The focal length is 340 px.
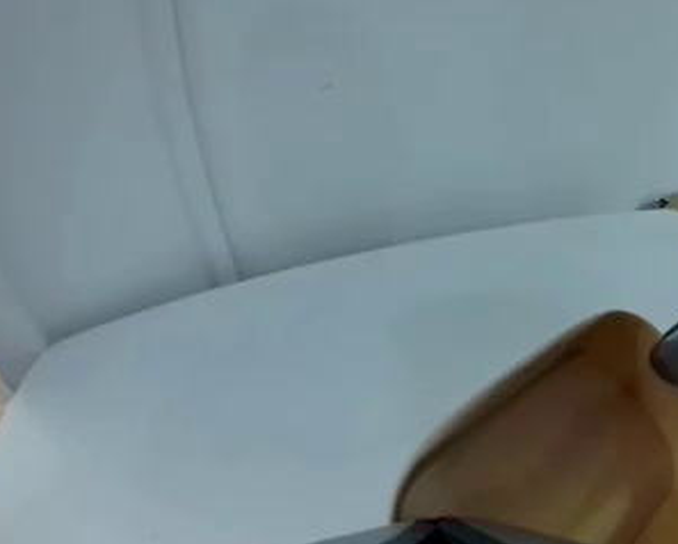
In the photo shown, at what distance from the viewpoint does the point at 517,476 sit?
11.5 cm

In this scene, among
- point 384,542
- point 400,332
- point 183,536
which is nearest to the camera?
point 384,542

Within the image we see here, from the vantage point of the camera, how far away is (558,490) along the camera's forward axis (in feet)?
0.364

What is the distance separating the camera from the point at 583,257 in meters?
0.400

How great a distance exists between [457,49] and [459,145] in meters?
0.142

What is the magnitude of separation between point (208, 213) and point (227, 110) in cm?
12.6

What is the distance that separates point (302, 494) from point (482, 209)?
0.538 m

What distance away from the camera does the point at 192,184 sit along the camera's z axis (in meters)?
0.435

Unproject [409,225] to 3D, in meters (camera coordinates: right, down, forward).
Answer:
(0.110, -0.077, 0.549)

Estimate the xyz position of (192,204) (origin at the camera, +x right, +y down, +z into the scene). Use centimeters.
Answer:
(-18.3, -8.7, 44.4)

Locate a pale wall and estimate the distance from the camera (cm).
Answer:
[370,53], 43.4 cm

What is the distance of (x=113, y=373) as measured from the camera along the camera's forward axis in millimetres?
338

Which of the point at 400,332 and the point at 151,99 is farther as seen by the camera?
the point at 151,99

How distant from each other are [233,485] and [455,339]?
0.722 ft

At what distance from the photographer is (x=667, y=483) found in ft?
0.338

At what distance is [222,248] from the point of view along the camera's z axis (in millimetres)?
477

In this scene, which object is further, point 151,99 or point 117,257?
point 117,257

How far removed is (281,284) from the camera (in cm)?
43.2
